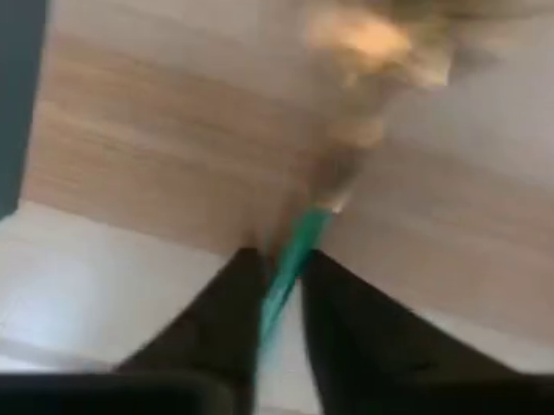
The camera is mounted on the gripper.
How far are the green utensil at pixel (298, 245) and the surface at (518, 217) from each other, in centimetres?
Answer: Approximately 4.5 centimetres
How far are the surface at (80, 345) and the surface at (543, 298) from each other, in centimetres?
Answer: Approximately 10.0 centimetres
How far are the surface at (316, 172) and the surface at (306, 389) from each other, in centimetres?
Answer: Approximately 5.3 centimetres
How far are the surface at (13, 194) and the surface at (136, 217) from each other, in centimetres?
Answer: Approximately 2.2 centimetres
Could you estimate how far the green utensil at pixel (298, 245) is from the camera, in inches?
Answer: Approximately 3.9 inches
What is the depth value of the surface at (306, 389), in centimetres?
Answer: Approximately 11.7 centimetres
